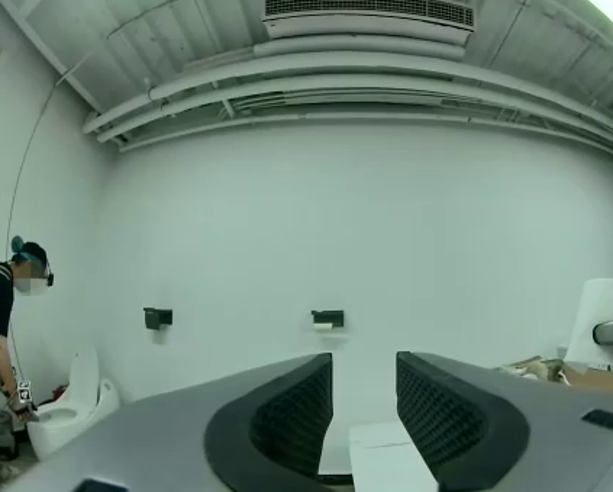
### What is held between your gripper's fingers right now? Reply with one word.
Nothing

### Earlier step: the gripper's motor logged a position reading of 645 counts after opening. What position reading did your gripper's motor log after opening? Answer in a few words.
645 counts

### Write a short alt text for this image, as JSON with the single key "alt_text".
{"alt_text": "Wide-angle view past two open gripper fingers toward a pale wall with two dark holders, with a person in a cap beside a white toilet at the left and pipes along the ceiling."}

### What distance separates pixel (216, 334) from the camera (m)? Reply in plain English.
1.43 m or so.

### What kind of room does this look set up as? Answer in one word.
Bathroom

